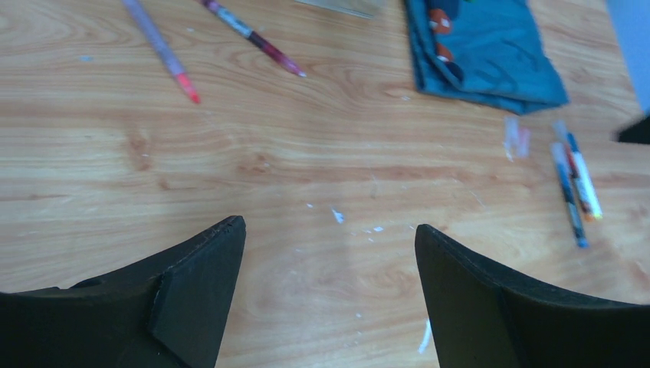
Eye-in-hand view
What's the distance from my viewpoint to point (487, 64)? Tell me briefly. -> Point (487, 64) appears at a camera distance of 361 mm.
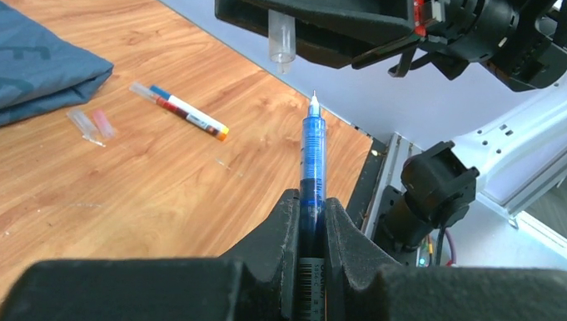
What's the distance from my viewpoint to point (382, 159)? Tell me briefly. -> Point (382, 159) appears at a camera distance of 683 mm.
